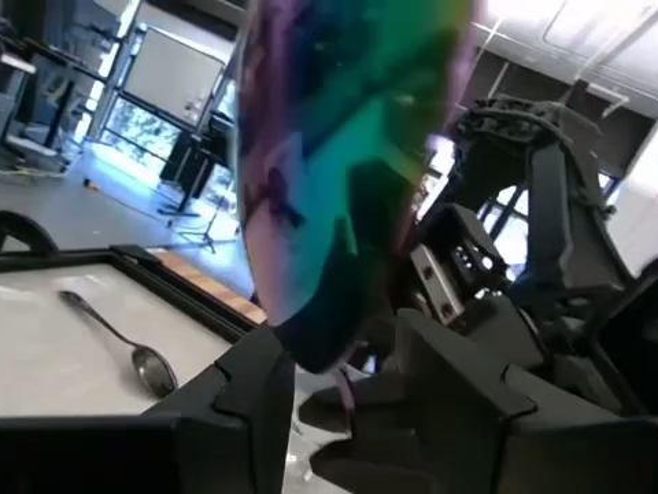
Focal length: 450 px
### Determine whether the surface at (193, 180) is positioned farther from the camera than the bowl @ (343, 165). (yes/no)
Yes

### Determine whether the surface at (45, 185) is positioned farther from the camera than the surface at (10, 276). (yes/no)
Yes

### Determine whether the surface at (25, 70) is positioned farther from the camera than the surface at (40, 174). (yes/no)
No

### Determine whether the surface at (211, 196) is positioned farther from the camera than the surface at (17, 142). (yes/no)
Yes

